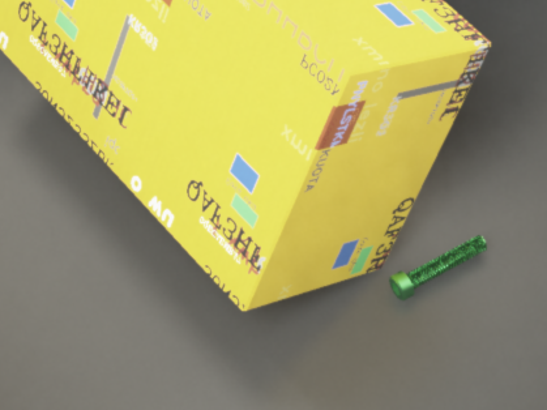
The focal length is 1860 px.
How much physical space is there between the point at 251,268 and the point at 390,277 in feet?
0.20

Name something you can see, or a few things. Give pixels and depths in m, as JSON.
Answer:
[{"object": "box", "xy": [240, 72], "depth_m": 0.566}, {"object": "bolt", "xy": [435, 268], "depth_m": 0.620}]

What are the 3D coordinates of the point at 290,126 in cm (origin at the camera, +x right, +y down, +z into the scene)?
(0.5, -2.4, 55.4)

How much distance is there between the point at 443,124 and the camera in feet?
1.93

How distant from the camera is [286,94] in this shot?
55.3 centimetres

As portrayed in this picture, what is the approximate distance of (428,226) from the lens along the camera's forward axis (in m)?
0.64

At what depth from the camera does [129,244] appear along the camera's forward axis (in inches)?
25.17

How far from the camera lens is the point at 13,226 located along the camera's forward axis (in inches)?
25.44

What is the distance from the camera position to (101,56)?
2.014 feet

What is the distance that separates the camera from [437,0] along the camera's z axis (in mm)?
585

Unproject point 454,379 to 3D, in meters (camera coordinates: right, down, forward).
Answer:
(0.059, 0.057, 0.603)

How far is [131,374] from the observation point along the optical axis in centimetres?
60.9
